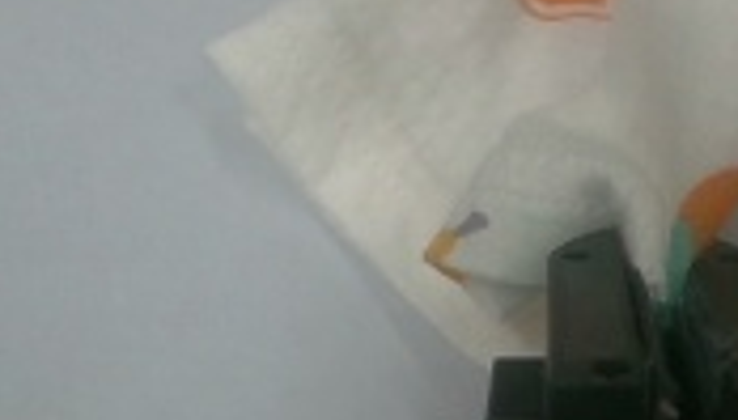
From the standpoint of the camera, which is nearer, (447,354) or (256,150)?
(447,354)

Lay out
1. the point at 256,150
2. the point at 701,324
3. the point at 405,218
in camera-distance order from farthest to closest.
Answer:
the point at 256,150, the point at 405,218, the point at 701,324

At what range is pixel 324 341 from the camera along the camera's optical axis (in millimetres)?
134

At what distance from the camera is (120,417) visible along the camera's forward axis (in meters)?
0.135

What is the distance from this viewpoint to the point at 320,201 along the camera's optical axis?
13.7 centimetres

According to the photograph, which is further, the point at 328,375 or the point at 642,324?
the point at 328,375

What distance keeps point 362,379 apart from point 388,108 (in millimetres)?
38

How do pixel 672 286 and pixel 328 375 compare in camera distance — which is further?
pixel 328 375

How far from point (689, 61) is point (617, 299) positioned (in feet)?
0.075

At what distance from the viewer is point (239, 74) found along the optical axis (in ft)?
0.483

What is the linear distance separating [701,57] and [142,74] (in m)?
0.103

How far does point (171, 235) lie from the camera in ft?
0.479

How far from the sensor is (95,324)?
0.142 meters

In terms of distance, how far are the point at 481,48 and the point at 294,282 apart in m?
0.043

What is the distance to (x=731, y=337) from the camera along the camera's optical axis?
0.074 meters

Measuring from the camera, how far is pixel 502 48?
0.439 ft

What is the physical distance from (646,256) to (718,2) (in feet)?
0.080

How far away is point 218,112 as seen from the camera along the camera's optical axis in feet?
0.506

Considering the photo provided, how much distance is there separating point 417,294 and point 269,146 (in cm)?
3.5

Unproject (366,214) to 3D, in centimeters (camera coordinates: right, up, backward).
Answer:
(0.0, -0.1, -12.9)

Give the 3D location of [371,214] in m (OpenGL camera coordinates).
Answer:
(0.001, -0.001, -0.129)

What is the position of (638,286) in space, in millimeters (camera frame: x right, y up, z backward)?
(26, -7, -85)

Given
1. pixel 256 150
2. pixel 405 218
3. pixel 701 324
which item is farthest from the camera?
pixel 256 150
